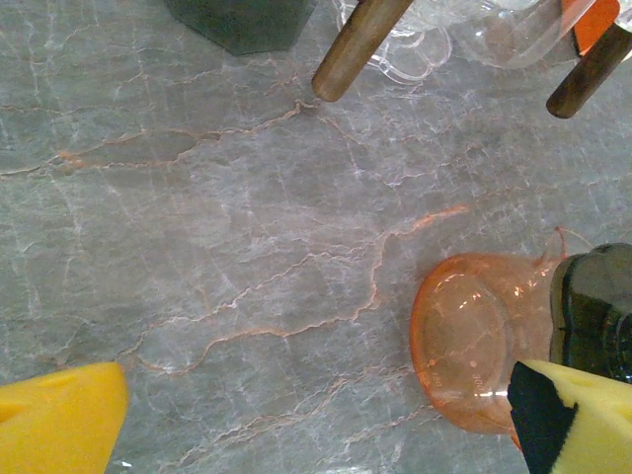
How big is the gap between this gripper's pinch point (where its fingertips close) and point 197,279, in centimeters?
10.7

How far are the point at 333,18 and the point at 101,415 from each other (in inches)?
10.14

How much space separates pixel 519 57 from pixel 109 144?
13.35 inches

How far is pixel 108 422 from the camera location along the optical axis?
3.46 inches

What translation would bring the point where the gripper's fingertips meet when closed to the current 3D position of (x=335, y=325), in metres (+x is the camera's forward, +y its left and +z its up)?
(0.115, -0.012, -0.012)

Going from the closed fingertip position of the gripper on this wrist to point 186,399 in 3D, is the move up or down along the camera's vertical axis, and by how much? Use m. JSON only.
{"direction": "down", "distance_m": 0.037}

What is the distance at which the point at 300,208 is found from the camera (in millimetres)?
215

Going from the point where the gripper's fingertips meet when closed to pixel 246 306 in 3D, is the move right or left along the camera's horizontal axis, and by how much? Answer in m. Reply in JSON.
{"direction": "left", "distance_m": 0.033}

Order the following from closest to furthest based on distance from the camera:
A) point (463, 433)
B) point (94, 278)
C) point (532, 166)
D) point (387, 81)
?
point (94, 278), point (463, 433), point (387, 81), point (532, 166)

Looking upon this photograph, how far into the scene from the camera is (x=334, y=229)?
0.726 feet

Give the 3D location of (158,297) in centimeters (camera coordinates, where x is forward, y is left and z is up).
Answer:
(17.5, 6.9, -2.7)

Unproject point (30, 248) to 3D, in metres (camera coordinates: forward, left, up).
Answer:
(0.158, 0.115, -0.004)

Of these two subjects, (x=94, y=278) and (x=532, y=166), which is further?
(x=532, y=166)

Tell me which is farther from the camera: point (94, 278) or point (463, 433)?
point (463, 433)

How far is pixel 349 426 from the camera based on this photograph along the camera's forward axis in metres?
0.20

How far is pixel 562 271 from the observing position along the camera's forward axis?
0.16 metres

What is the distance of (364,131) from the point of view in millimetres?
246

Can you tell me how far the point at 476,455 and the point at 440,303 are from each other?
0.10 meters

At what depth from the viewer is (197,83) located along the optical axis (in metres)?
0.20

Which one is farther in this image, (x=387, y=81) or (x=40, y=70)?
(x=387, y=81)

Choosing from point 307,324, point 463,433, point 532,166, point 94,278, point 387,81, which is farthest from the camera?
point 532,166

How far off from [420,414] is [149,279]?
16.4cm

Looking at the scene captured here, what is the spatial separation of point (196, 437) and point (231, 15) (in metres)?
0.22

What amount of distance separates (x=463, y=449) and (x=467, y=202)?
0.517 ft

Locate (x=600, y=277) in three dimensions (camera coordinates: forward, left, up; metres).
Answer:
(0.162, -0.122, -0.017)

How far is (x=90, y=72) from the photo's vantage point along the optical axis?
0.18 m

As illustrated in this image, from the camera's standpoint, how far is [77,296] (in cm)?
16.1
